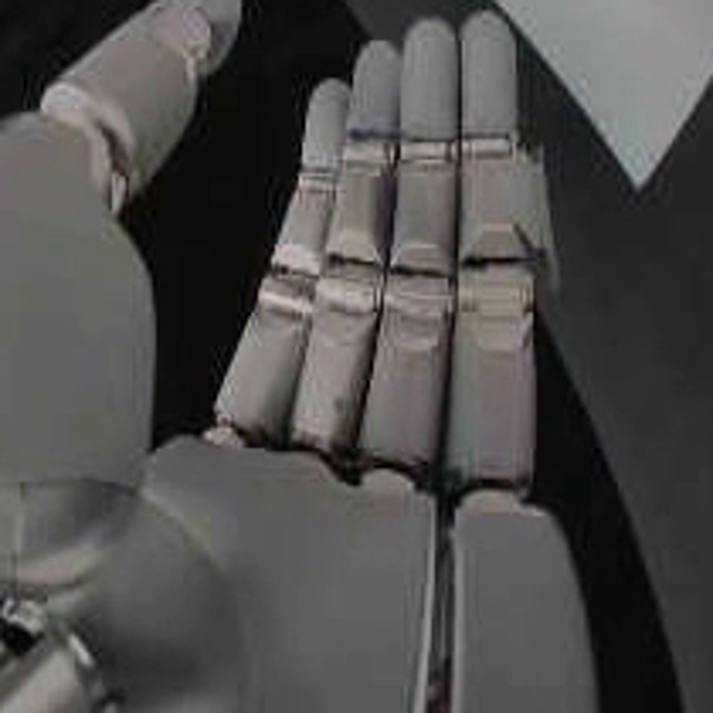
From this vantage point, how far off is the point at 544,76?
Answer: 23.1 cm
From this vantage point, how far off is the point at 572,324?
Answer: 32.9 cm
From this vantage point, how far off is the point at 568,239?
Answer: 28.8 cm
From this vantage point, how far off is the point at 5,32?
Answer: 95.9 cm
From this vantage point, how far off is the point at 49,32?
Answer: 95.7 cm
